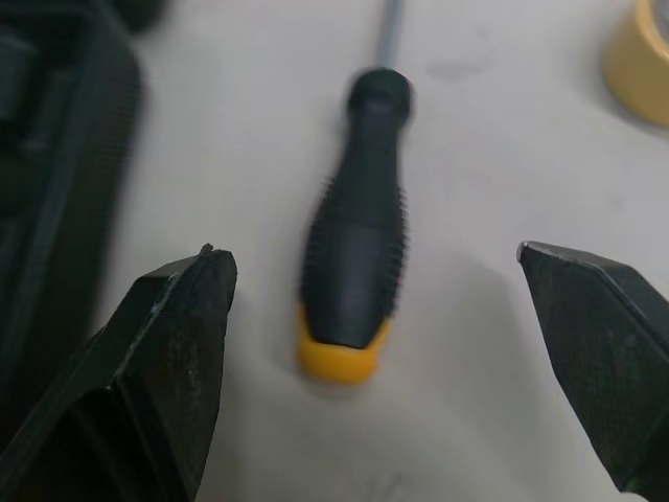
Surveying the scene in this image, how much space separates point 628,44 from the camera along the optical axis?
4.78 inches

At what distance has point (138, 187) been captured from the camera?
0.12 m

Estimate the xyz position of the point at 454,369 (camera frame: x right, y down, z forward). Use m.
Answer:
(0.029, 0.027, 0.096)

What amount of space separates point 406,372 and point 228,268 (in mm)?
48

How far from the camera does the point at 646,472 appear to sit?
0.192 ft

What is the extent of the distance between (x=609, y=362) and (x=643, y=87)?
101mm

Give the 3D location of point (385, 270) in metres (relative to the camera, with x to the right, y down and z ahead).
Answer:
(0.012, 0.004, 0.093)

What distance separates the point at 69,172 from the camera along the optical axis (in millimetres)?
95

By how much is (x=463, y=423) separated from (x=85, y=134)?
115 mm

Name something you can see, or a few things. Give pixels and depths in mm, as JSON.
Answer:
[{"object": "loose screwdriver", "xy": [354, 261], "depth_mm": 91}]

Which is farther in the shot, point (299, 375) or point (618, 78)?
point (618, 78)

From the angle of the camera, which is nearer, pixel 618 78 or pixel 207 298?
pixel 207 298

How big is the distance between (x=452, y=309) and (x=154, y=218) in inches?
3.26

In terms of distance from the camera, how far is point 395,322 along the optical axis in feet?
0.33

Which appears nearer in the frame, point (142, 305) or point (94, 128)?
point (142, 305)

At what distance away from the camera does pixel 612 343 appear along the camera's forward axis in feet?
0.21

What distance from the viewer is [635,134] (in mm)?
127

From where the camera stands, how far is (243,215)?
11.1cm
